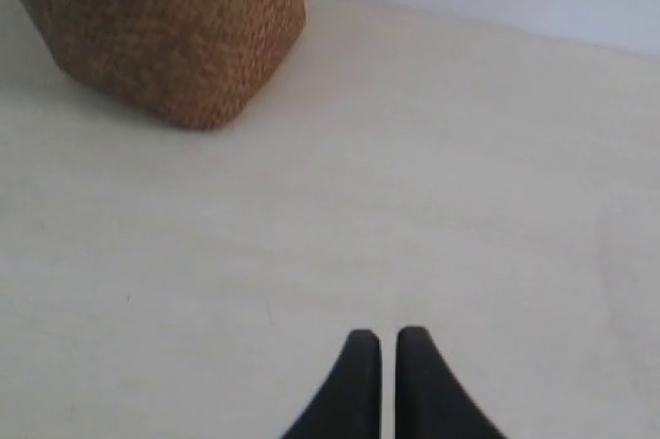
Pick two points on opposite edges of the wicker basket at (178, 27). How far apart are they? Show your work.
Physical span ≈ 18.9 cm
Opposite edges: (42, 34), (298, 34)
Span in pixels = 298 - 42 = 256 px
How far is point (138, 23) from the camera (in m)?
0.379
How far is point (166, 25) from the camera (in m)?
0.383
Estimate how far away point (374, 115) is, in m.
0.509
